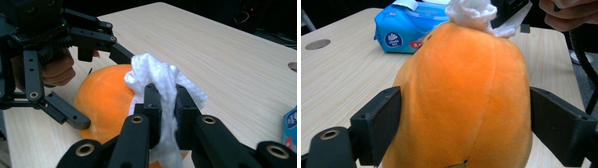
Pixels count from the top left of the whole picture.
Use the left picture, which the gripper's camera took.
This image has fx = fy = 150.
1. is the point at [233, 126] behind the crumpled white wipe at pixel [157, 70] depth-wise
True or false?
true
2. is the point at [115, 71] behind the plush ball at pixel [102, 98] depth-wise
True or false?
true
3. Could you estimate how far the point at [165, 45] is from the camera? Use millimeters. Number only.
398
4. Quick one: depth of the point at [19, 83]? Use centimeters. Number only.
15.0
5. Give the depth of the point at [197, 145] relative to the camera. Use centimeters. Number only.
6.8
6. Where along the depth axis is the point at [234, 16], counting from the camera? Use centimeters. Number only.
137.6
